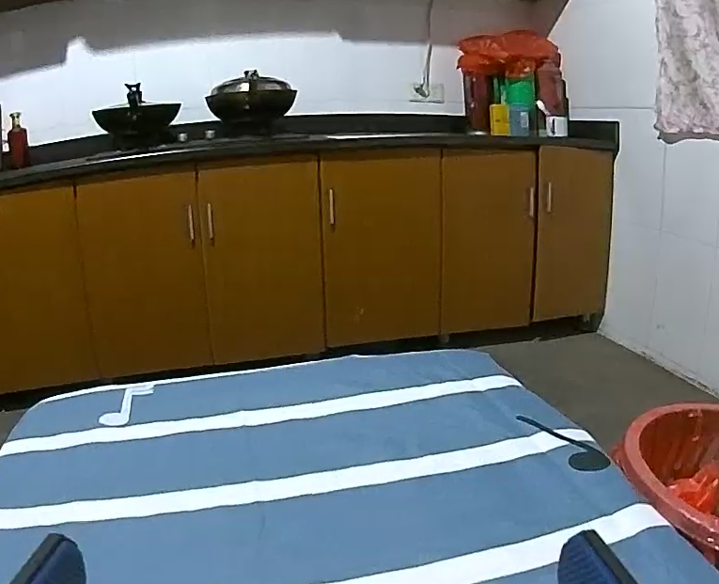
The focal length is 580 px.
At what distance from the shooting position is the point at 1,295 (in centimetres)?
156.6

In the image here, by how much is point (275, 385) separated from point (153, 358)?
128.4 cm

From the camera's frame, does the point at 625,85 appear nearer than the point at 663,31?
No

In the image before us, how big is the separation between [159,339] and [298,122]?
104.4 cm

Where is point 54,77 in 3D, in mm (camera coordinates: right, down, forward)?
(-1159, -885, 1935)

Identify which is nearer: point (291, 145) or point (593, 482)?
point (593, 482)

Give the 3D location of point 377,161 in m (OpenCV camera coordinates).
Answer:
(0.059, -0.420, 1.825)

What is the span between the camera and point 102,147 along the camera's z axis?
2.056 metres

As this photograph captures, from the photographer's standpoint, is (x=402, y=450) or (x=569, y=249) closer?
(x=402, y=450)

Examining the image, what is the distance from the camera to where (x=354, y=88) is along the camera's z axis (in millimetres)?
2296

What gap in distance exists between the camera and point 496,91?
7.543ft

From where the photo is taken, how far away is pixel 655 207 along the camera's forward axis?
1884 millimetres

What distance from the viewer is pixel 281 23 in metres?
2.154

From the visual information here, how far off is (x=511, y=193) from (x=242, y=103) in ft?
3.158

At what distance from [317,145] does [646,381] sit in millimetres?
1332

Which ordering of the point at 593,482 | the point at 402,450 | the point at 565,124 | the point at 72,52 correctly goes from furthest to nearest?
the point at 565,124, the point at 72,52, the point at 402,450, the point at 593,482

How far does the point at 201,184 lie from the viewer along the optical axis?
5.537 feet

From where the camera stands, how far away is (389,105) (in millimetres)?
2349

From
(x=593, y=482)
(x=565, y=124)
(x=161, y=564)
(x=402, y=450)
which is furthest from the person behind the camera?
(x=565, y=124)

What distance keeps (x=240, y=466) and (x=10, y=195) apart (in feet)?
4.893

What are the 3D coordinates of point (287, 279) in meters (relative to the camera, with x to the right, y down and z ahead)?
(-0.229, -0.041, 1.831)

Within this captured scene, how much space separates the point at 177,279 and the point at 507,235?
3.724ft

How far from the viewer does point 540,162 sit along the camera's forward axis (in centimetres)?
198.1
